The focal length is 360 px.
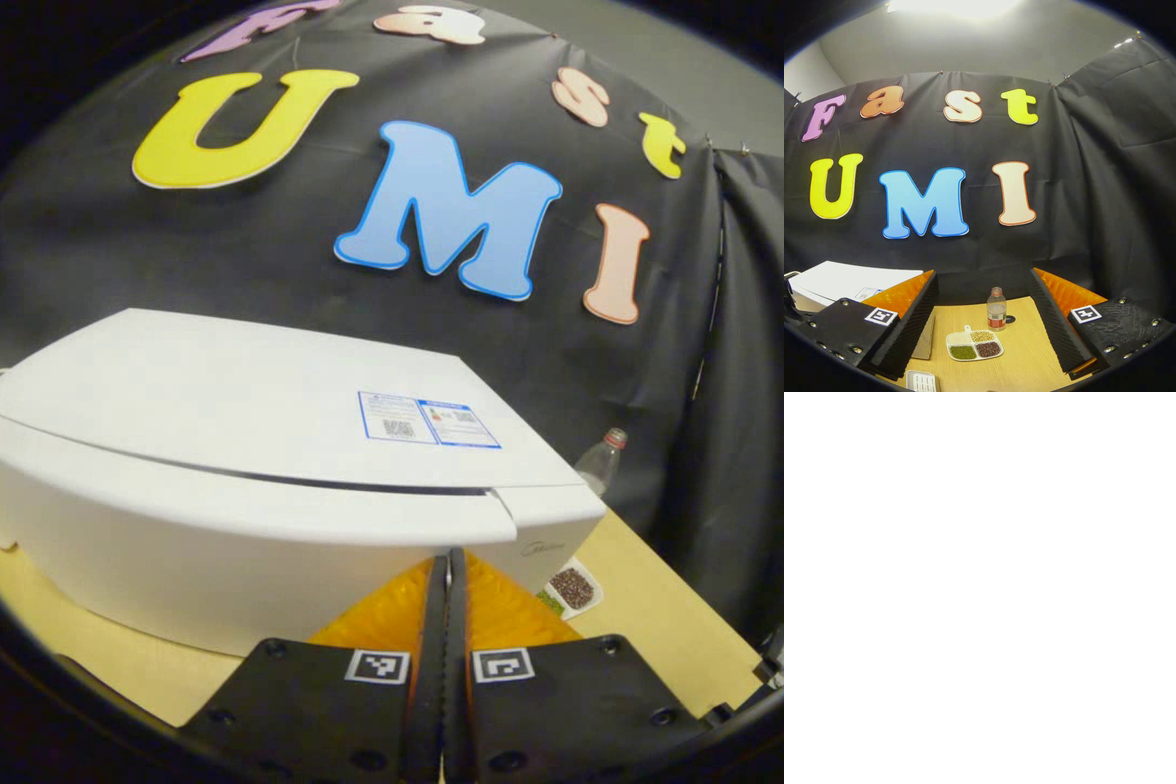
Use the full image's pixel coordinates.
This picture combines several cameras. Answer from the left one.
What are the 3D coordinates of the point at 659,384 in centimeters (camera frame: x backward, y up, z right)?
(-66.5, 2.7, 64.3)

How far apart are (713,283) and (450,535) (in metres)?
1.010

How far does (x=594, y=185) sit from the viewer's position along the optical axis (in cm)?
50.9

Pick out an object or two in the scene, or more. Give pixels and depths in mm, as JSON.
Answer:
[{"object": "wooden table", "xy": [659, 610], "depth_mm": 317}, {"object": "white microwave", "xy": [235, 479], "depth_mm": 139}, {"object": "bottle", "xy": [600, 459], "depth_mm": 406}, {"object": "plate", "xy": [571, 588], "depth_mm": 369}]

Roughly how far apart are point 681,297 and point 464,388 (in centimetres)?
76.8

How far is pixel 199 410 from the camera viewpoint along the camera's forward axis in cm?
17.7

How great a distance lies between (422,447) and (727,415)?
33.96 inches

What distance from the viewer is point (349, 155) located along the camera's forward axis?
0.419 meters

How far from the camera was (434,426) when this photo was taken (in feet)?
0.755

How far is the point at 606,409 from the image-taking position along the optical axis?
0.675m

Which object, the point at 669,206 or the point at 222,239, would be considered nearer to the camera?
the point at 222,239

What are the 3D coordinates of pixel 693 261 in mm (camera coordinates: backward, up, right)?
(-592, 404, 766)

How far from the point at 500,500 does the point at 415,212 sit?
1.661 feet

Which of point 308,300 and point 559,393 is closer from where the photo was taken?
point 308,300

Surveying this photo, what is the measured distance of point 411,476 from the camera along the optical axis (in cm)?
17.1

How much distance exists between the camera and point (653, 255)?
23.10 inches

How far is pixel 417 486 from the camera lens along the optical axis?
16.5cm
